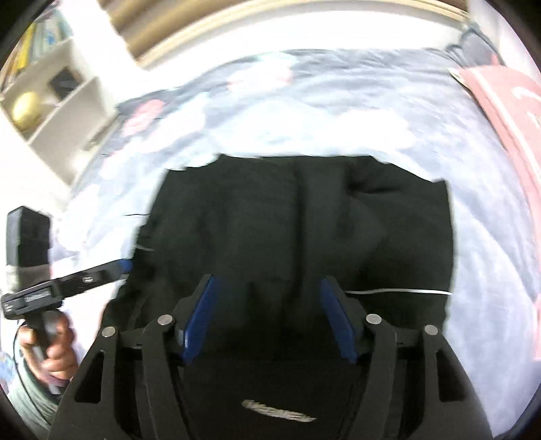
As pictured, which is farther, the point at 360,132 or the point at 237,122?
the point at 237,122

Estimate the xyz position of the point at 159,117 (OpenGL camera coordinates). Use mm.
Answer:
(-451, 433, -683)

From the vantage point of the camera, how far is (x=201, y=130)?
49.7cm

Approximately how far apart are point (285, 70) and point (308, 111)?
0.27 meters

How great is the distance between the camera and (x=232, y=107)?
50.3cm

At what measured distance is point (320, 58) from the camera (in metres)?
0.50

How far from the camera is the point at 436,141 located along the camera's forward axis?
0.27 meters

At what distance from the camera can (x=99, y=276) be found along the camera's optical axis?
139mm

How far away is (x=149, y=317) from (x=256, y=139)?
377 millimetres

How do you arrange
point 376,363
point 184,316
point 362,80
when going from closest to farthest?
point 376,363, point 184,316, point 362,80

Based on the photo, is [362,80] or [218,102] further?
[218,102]

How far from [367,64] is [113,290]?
0.87m

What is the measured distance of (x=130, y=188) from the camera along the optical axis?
47.9 centimetres

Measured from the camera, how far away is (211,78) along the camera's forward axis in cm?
64.5

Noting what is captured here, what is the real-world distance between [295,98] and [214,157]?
0.815ft

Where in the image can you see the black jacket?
[304, 220]

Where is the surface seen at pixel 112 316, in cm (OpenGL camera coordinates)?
(-27.4, -16.2, -25.9)

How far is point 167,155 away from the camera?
1.597ft
